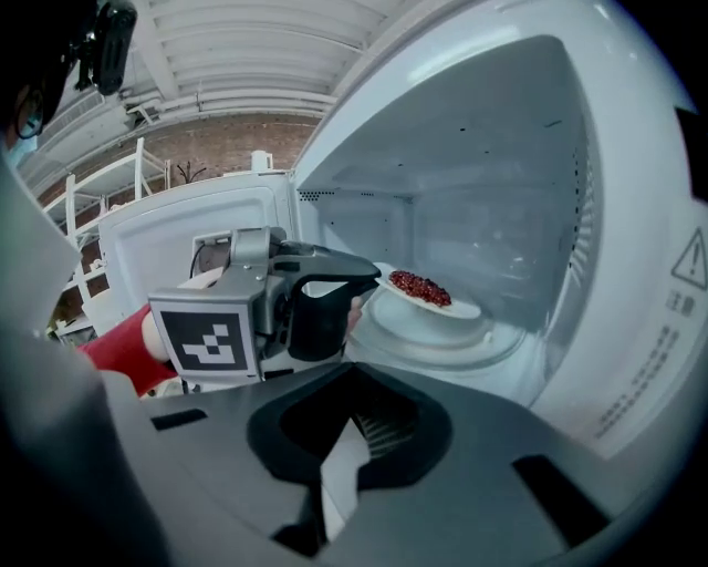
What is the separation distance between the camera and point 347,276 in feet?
0.515

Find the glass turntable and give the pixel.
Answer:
(443, 342)

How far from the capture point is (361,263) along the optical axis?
16.9 cm

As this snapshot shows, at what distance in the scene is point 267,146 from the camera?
1500mm

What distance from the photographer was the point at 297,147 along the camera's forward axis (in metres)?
1.657

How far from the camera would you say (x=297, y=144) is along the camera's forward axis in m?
1.643

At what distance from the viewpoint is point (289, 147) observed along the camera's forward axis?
1619mm

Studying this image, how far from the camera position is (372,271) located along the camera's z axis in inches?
6.63

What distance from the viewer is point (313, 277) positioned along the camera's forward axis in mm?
143
